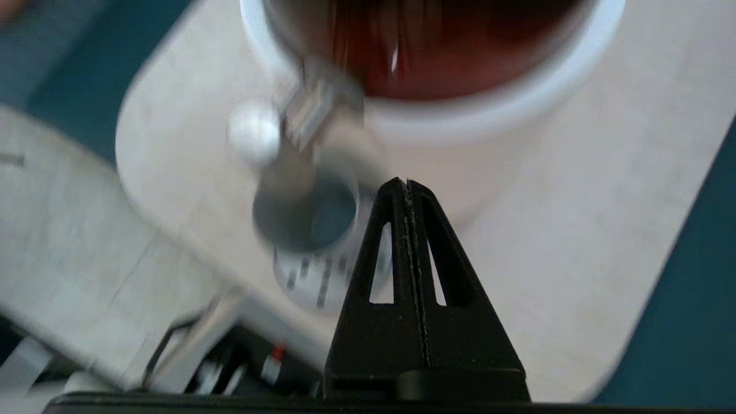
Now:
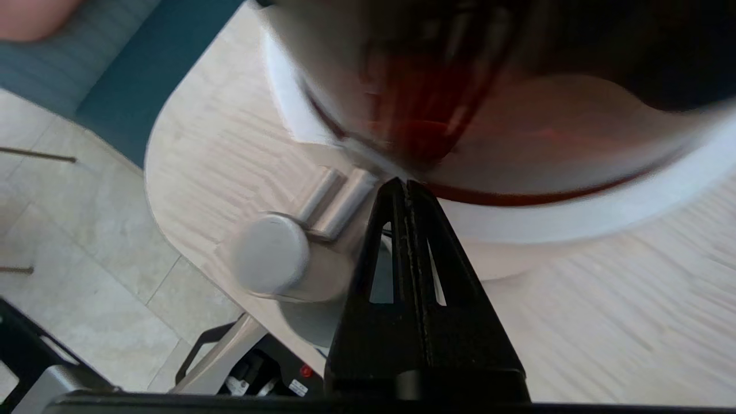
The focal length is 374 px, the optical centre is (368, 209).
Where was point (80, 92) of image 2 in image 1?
[33, 86]
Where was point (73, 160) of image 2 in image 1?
[21, 158]
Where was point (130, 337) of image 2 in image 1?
[92, 339]
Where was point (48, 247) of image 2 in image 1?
out of view
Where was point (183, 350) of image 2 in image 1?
[149, 348]
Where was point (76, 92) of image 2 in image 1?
[28, 86]
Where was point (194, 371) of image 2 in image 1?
[163, 365]
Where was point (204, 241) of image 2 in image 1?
[177, 212]
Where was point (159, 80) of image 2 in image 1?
[119, 74]
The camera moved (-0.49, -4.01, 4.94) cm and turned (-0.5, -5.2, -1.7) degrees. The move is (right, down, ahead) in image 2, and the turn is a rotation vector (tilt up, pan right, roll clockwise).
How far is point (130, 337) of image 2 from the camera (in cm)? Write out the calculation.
In image 1: (92, 339)
Lens distortion: small
With the camera's turn undone = (92, 339) rotated by (0.5, 5.2, 1.7) degrees = (139, 321)
Disparity in y = 321 − 337 = -16 px
Pixels from centre = 321 − 209 = 112 px
Depth = (focal length × move down − pixels from centre × move ahead) / disparity = (374 × (-4.01) − 112 × 4.94) / (-16) = (-1499.74 − 553.28) / (-16) = -2053.02 / (-16) = 128.3 cm
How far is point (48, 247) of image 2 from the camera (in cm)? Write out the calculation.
In image 1: out of view, so can't triangulate
Estimated depth ≈ 149.7 cm
